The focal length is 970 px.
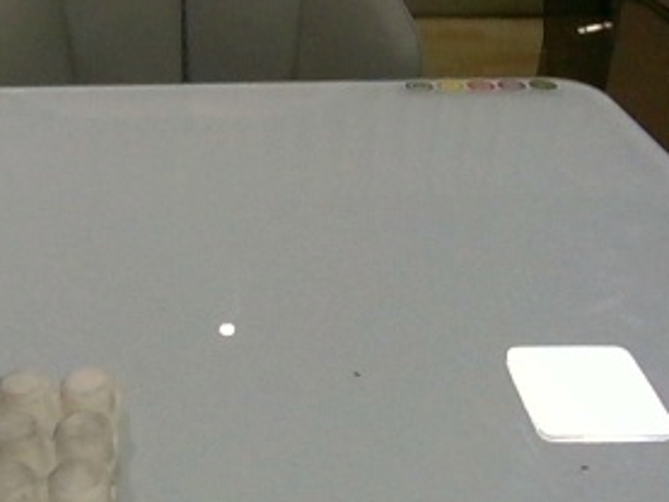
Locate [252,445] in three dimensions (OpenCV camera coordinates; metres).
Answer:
(-0.042, 0.097, 0.483)

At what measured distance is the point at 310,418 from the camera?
1.660 feet

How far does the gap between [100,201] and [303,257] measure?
15.8cm

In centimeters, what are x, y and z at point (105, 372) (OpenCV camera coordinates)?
(-12.3, 6.6, 50.7)

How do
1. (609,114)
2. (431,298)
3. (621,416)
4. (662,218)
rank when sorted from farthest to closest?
(609,114)
(662,218)
(431,298)
(621,416)

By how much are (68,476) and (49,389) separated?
0.215 feet

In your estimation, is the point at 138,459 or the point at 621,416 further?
the point at 621,416

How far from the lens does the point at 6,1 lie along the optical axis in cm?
89.0

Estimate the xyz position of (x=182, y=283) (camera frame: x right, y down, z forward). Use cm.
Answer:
(-9.6, 2.1, 60.0)

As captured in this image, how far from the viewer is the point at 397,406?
521 mm

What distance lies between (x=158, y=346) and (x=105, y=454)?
9.4 cm

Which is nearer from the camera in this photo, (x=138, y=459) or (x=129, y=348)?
(x=138, y=459)

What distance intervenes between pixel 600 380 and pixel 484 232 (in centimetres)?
15.7

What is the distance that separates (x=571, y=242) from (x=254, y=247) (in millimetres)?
213

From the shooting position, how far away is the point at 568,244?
0.679 m

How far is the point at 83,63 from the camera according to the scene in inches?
38.58

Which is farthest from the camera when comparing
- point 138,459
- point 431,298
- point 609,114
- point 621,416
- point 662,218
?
point 609,114

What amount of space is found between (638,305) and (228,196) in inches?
11.00

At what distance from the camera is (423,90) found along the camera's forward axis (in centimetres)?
88.4

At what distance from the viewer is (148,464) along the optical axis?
1.514 feet

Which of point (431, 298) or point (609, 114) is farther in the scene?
point (609, 114)

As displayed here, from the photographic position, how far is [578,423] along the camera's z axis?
525 mm

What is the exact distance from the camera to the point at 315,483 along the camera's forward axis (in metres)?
0.466
